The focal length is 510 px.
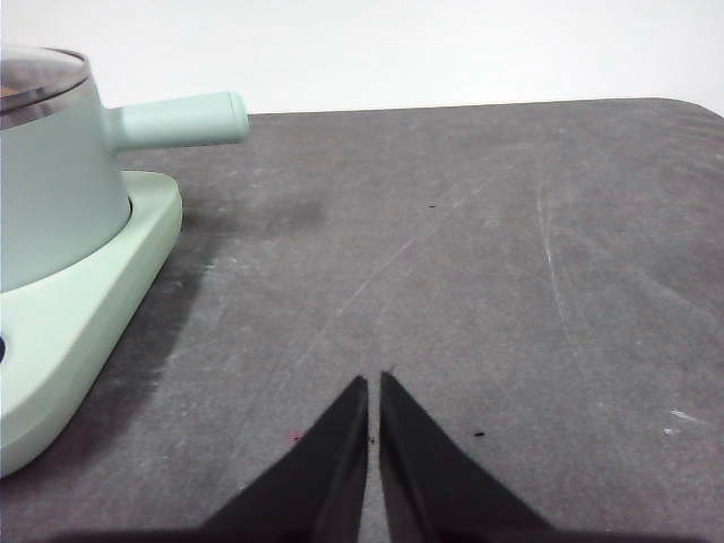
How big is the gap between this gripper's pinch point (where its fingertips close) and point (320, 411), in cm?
15.1

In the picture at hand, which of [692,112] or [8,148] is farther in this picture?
[692,112]

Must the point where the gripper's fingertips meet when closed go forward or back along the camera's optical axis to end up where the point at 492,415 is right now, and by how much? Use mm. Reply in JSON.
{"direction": "forward", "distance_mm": 136}

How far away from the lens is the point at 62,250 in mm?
279

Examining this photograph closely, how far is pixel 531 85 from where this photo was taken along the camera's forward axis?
0.678 metres

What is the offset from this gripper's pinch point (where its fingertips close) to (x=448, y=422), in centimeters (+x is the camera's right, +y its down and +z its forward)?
(3.8, 4.7, 13.3)

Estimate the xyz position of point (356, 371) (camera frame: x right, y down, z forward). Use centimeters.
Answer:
(-0.8, 5.8, 28.7)

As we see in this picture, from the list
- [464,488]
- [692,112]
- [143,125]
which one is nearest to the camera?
[464,488]

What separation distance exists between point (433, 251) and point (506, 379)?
13.6cm

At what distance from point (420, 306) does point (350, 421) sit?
24.2 centimetres

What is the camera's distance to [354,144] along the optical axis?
1.930 feet

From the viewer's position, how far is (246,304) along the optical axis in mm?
342

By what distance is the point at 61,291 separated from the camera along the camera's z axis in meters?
0.265

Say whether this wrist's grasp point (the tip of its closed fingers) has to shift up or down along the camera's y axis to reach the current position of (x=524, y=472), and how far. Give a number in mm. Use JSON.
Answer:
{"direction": "down", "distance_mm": 62}

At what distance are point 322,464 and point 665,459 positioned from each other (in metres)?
0.218

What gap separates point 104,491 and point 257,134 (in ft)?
1.558

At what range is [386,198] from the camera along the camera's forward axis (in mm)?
470

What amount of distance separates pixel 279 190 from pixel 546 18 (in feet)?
1.347

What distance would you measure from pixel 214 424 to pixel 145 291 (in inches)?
4.16

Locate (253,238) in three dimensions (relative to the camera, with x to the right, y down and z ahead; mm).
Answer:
(-96, -26, 416)

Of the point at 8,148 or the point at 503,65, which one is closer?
the point at 8,148

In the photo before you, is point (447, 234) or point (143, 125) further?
point (447, 234)

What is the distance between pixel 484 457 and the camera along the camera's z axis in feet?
0.783

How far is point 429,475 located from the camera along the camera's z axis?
0.256ft

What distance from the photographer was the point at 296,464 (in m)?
0.082

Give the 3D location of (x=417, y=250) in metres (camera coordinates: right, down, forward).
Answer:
(0.036, -0.015, 0.392)

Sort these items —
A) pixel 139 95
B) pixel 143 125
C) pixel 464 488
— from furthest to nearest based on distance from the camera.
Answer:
pixel 139 95
pixel 143 125
pixel 464 488
